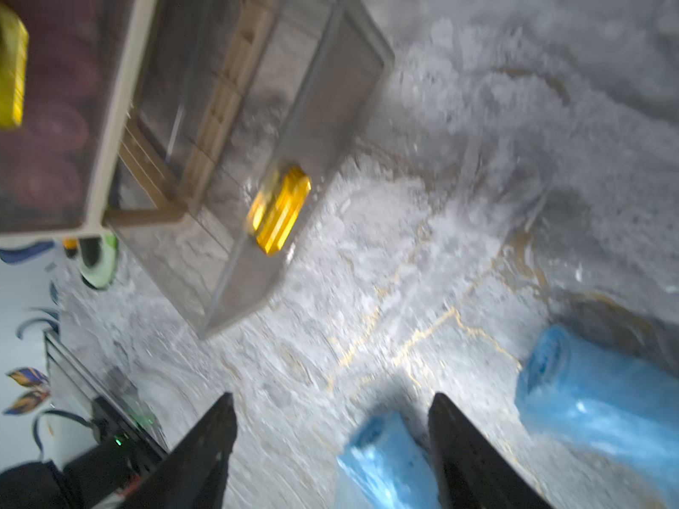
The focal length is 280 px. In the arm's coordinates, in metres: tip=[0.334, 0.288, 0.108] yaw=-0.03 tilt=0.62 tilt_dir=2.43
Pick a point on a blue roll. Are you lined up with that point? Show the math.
Blue roll: pixel (594, 396)
Going straight down, the gripper lands at: (411, 322)
Offset right in the image ~ 0.081 m
Offset up in the image ~ -0.005 m
Image right, in the arm's axes = (cos(yaw), sin(yaw)) = (cos(-0.03), sin(-0.03)) = (1.000, -0.030)
Image up, in the arm's axes = (-sin(yaw), cos(yaw)) = (0.030, 1.000)
Move = offset right * image right + offset up * image up = 0.081 * (1.000, -0.030) + (-0.005) * (0.030, 1.000) = (0.081, -0.007) m
Target = tip + move = (0.334, 0.288) + (0.081, -0.007) = (0.415, 0.281) m
Distance to move = sqrt(0.081**2 + (-0.007)**2) = 0.081 m
Lined up (within 0.02 m)? 0.081 >= 0.02, so no
